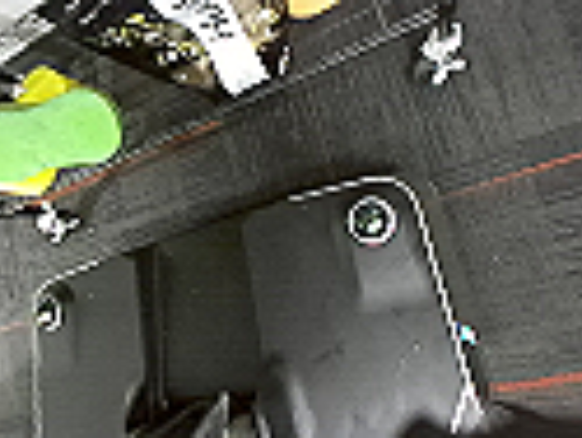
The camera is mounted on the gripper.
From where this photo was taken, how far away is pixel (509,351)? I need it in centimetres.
59.6
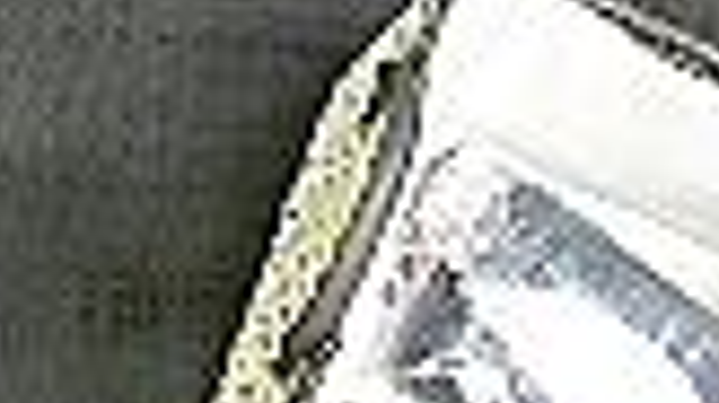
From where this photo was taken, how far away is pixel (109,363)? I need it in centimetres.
45.0
